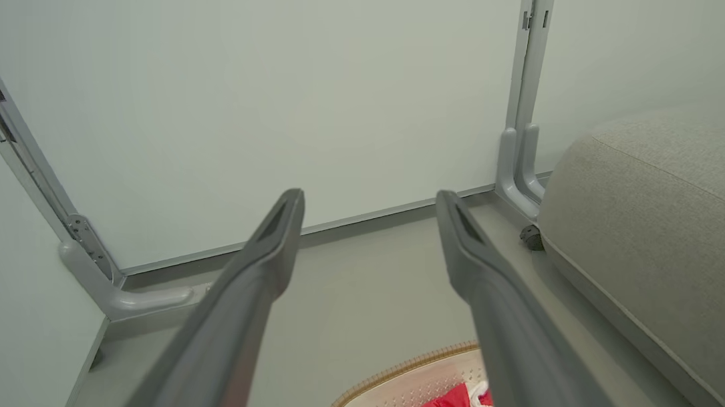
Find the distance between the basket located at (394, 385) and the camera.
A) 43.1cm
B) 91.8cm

A

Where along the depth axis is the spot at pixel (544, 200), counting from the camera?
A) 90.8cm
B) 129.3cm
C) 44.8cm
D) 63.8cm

D

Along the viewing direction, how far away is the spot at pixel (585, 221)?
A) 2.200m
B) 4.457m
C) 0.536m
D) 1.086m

C

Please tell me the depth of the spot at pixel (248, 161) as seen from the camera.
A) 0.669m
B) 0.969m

A

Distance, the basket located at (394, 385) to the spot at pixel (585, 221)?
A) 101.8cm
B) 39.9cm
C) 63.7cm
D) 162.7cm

B

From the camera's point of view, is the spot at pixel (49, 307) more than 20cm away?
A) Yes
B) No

A

